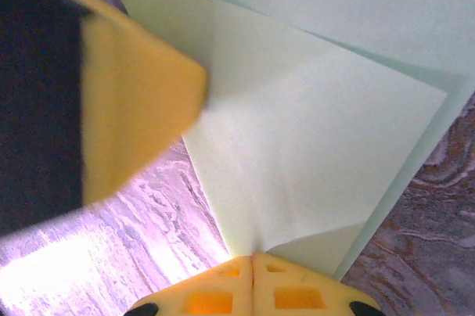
| lateral move to align with the paper @ (308, 128) | right by 12 mm |
| estimated depth of the paper @ (308, 128) | 71 mm |
